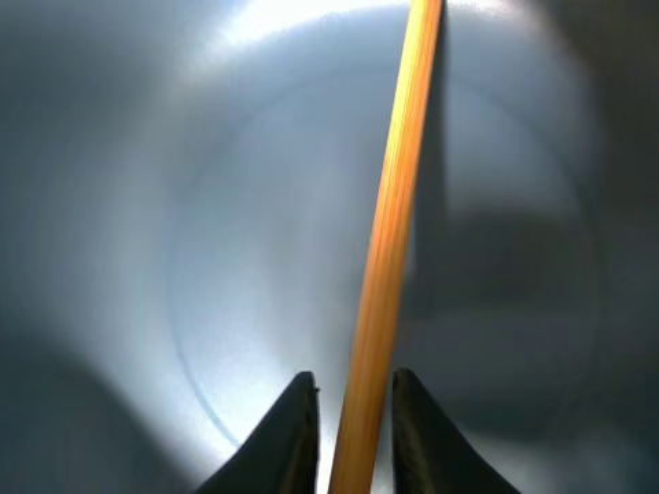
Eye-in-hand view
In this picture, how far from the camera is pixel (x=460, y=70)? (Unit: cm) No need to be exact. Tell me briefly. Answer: From the viewpoint of this photo, pixel (x=460, y=70) is 11 centimeters away.
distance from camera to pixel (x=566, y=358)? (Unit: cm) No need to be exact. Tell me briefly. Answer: The camera sees pixel (x=566, y=358) at a depth of 10 centimeters.
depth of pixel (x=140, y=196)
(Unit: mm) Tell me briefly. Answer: The range from the camera to pixel (x=140, y=196) is 133 millimeters.
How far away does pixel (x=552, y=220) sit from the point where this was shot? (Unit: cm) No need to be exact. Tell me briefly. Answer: The z-distance from the camera to pixel (x=552, y=220) is 11 centimeters.
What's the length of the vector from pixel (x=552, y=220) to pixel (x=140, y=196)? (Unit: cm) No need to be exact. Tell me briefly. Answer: distance from pixel (x=552, y=220) to pixel (x=140, y=196) is roughly 11 centimeters
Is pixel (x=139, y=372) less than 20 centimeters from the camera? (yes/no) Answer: Yes.
